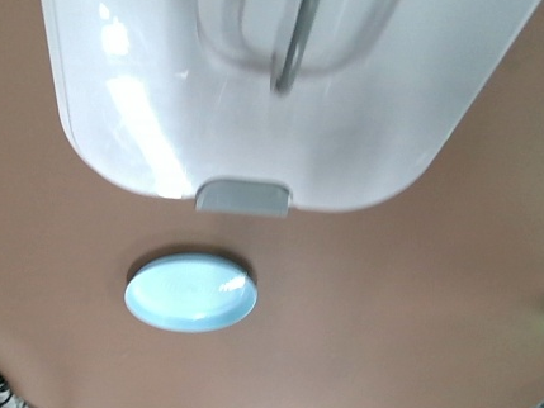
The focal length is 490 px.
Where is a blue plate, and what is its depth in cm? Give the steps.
Pixel: (184, 293)
Endpoints: (126, 292), (256, 292)
Size in pixels = 256 − 126 = 130 px
Real size ≈ 18.3 cm
Distance = focal length × real size ÷ size in pixels = 490 × 18.3 ÷ 130 = 69.0 cm
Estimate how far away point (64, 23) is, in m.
0.23
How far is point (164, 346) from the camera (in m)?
0.86
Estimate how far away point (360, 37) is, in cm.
24.4
